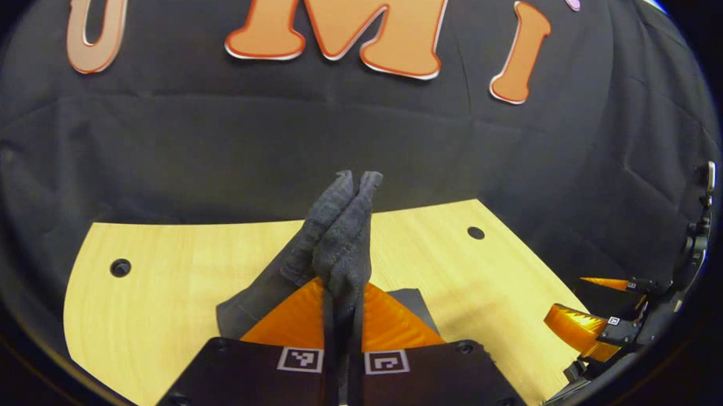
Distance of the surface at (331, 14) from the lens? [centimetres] It's roughly 23.6 centimetres from the lens.
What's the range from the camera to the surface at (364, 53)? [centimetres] Somewhere near 29.3 centimetres.
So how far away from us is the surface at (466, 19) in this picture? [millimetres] Close to 268 millimetres.
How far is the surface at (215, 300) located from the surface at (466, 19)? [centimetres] Close to 66.1 centimetres.
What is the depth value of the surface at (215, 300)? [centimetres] 34.5 centimetres from the camera.
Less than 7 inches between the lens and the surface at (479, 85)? No.
